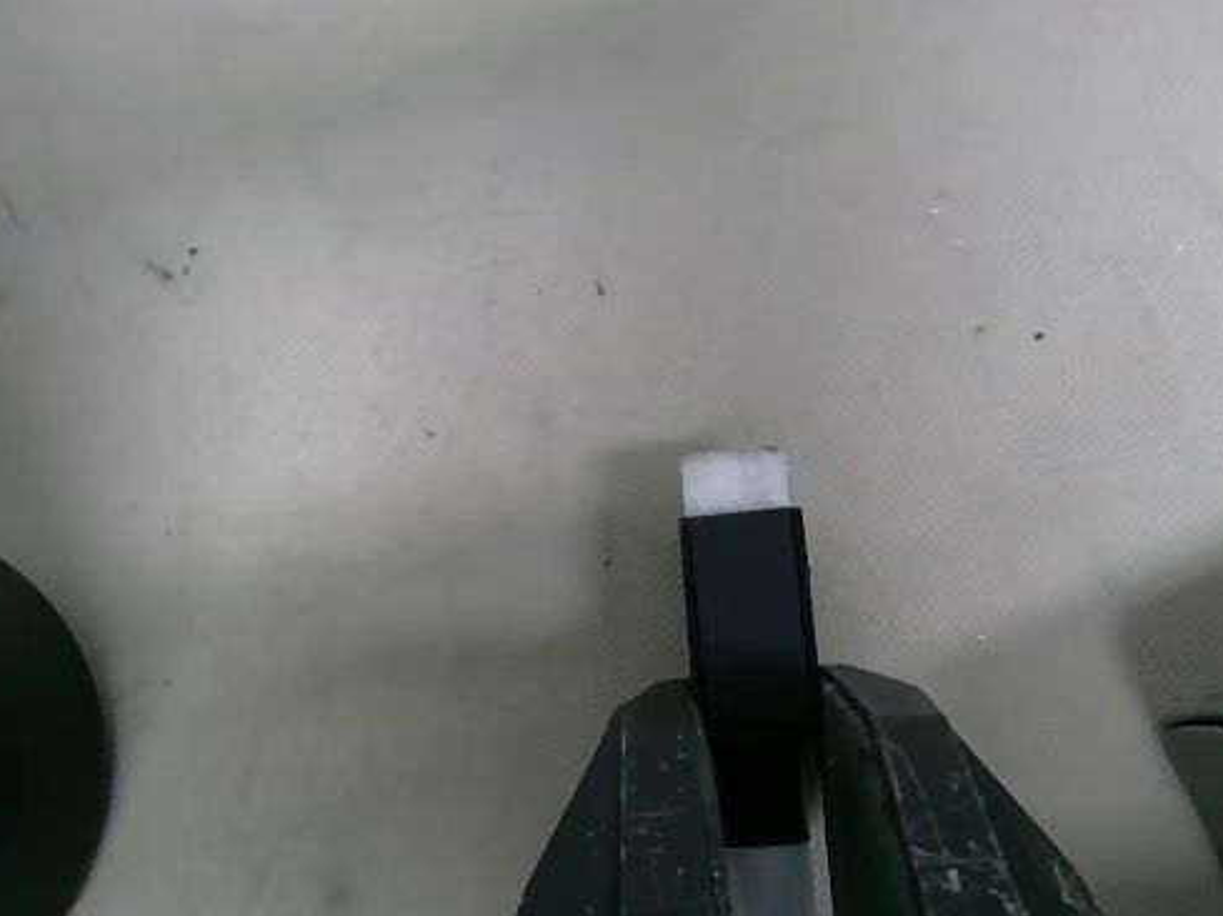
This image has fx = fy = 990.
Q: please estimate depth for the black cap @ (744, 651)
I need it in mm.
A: Approximately 94 mm.
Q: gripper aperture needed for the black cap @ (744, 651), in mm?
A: Approximately 12 mm.
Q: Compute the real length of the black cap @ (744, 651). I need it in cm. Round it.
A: Approximately 3 cm.
